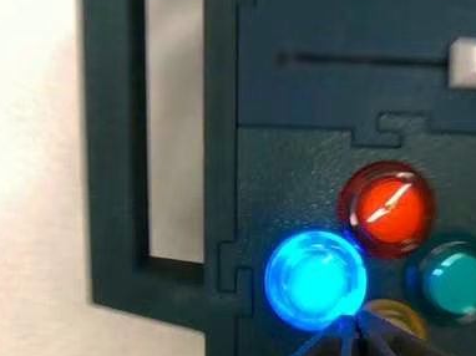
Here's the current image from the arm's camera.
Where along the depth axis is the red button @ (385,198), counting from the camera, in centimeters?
17.1
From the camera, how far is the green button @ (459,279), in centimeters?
17.8
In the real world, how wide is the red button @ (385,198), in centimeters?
2.8
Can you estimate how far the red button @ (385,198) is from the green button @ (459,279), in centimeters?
3.7
